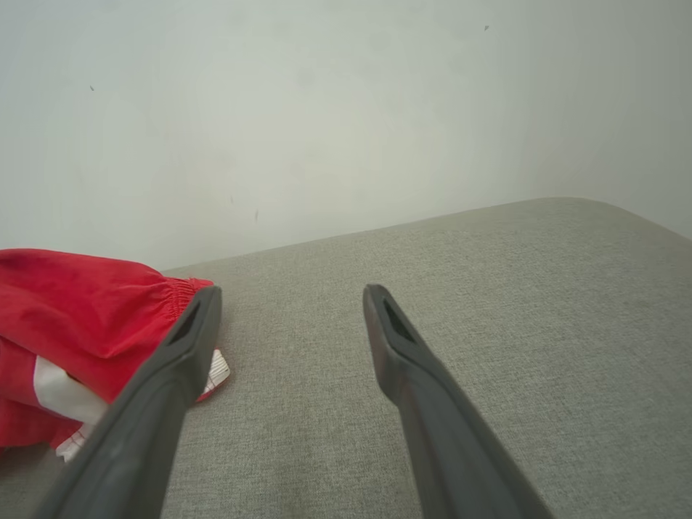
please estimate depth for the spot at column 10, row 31 approximately 41.9 cm
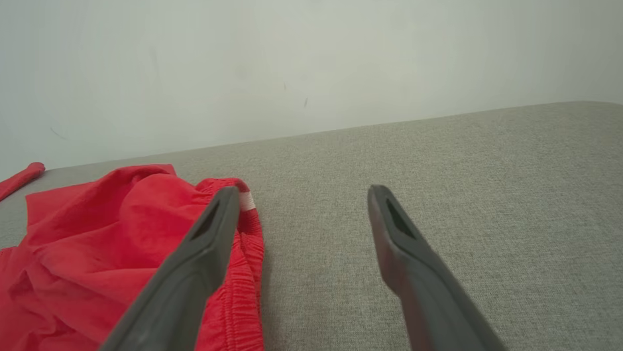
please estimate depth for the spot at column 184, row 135 approximately 65.4 cm
